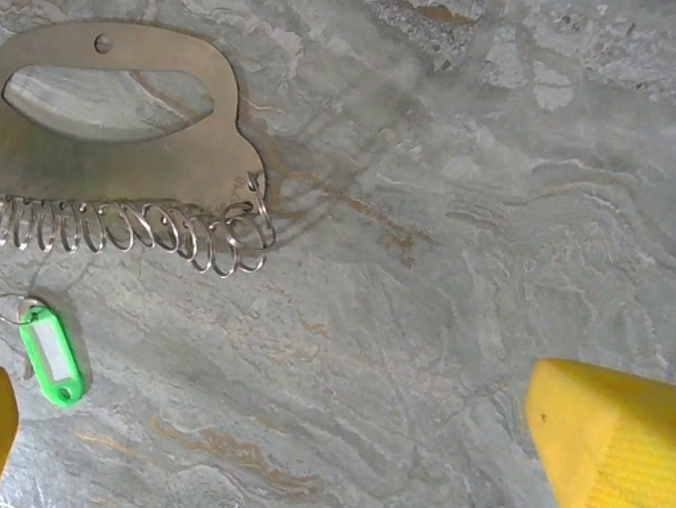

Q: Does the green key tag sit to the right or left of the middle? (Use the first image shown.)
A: left
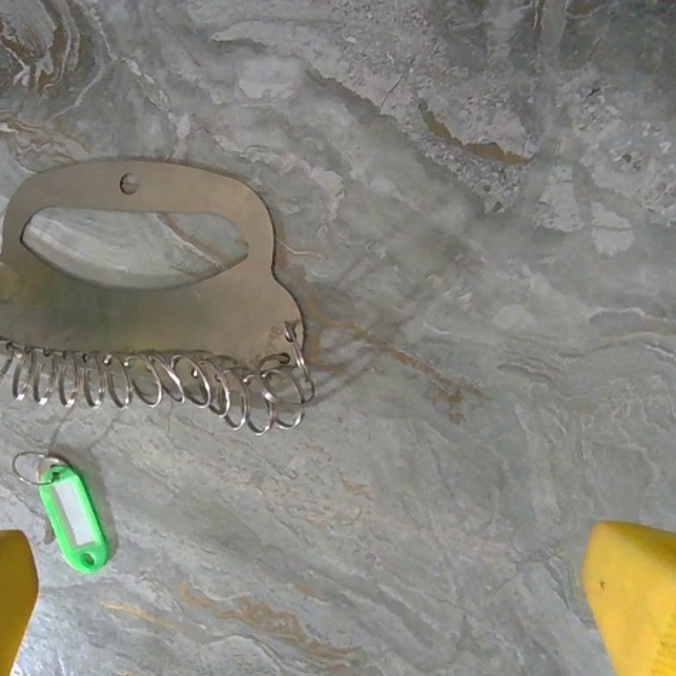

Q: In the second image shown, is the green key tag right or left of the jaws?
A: left
